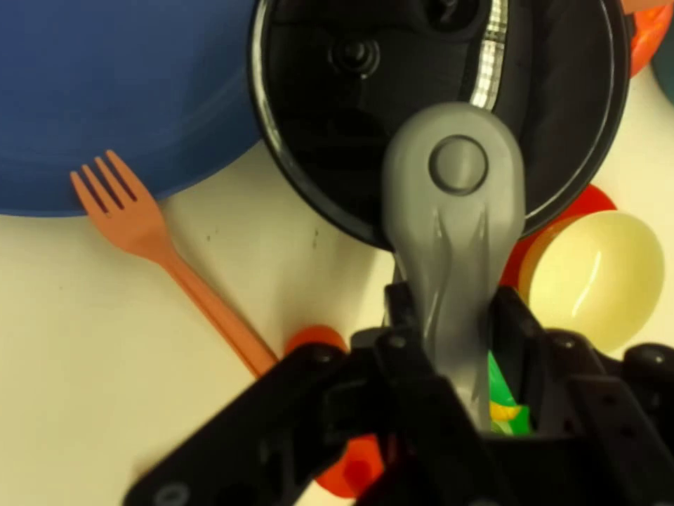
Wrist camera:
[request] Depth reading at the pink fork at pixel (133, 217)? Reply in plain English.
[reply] Its depth is about 21.7 cm.
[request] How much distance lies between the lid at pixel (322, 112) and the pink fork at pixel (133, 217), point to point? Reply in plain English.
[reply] roughly 10.2 cm
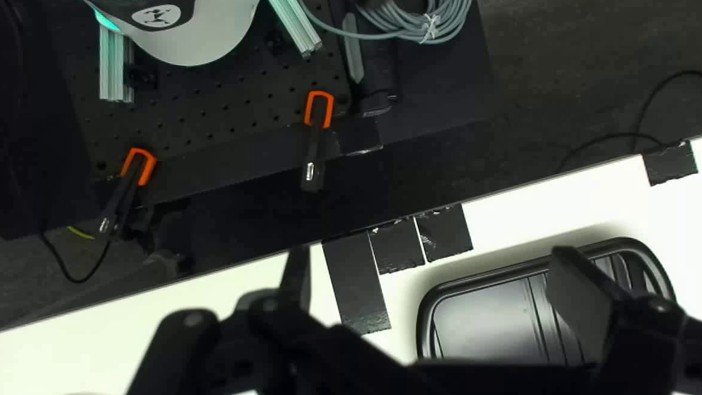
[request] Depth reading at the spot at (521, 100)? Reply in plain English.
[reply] Its depth is about 119.0 cm.
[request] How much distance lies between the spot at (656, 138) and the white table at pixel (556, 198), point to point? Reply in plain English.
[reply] roughly 94.9 cm
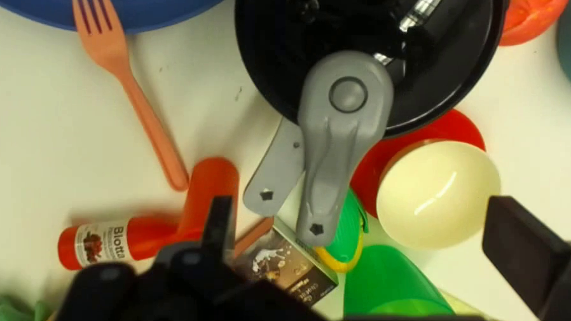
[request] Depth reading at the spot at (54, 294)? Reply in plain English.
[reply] Its depth is about 37.8 cm.
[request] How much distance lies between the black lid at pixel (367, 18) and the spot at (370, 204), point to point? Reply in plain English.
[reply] roughly 15.4 cm
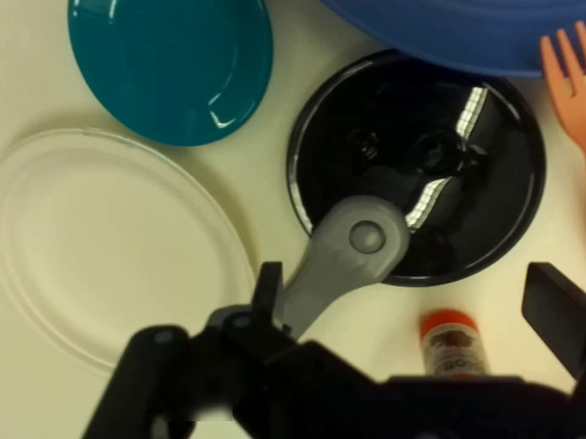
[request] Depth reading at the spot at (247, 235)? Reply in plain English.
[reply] Its depth is about 25.6 cm.
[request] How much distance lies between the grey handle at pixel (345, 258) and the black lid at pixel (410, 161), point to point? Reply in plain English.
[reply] roughly 5.7 cm
